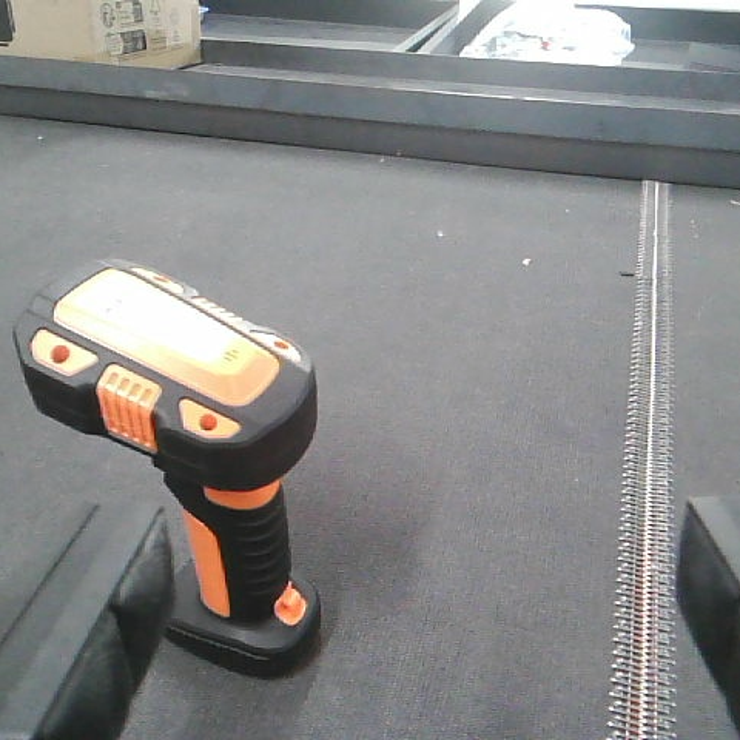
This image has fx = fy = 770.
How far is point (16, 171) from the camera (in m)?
0.852
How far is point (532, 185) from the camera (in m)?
0.821
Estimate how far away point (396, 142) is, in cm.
88.5
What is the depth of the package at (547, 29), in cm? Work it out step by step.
True size ≈ 27.4 cm
Opposite edges: (484, 26), (629, 35)
Size in pixels = √((629 - 484)² + (35 - 26)²) = 145 px
Depth = focal length · true size / size in pixels = 770 · 27.4 / 145 = 145.5 cm
